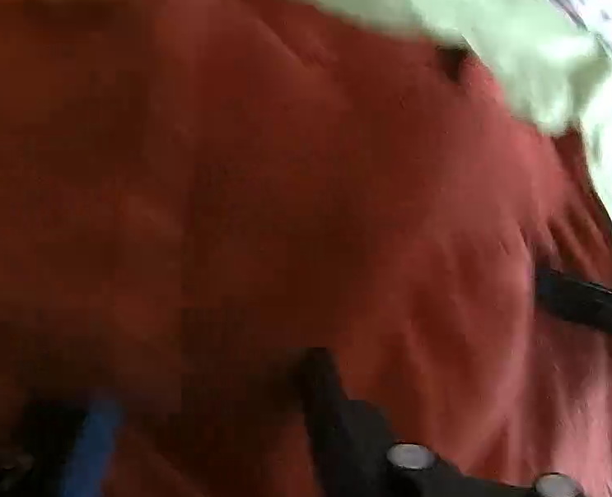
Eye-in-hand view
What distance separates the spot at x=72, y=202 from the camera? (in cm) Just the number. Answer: 11.0
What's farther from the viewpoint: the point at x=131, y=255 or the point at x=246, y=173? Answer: point at x=246, y=173
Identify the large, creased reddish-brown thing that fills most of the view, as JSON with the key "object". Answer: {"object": "fabric"}
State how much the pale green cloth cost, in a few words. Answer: Can't tell from the photo.
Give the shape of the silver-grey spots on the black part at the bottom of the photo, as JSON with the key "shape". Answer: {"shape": "oval"}
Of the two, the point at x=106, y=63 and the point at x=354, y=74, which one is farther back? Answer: point at x=354, y=74
